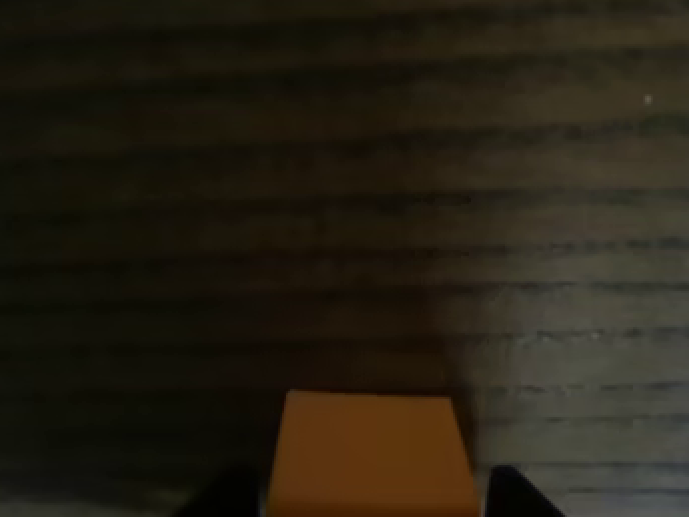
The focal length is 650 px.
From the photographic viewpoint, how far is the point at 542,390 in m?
0.106

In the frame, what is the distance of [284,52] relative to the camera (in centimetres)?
9.0

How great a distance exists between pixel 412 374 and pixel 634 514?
5.0 centimetres

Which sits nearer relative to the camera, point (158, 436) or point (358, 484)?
point (358, 484)

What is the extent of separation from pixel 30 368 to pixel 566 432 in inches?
3.48

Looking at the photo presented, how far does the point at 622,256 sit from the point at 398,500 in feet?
0.173

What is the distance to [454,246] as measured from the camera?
0.323 feet

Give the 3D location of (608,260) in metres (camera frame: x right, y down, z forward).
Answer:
(0.041, 0.000, 0.100)

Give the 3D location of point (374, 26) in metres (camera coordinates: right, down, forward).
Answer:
(0.004, -0.032, 0.090)

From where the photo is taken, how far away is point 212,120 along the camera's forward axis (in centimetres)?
9.3

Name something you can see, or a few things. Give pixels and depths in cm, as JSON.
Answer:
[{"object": "orange cube", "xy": [368, 498], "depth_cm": 7.7}]

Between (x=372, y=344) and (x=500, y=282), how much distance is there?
0.073 ft

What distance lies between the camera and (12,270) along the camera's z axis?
9.9 centimetres

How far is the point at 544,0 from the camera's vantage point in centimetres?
8.9

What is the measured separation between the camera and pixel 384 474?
3.23 inches

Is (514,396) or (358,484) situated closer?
(358,484)

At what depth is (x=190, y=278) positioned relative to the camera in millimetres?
99
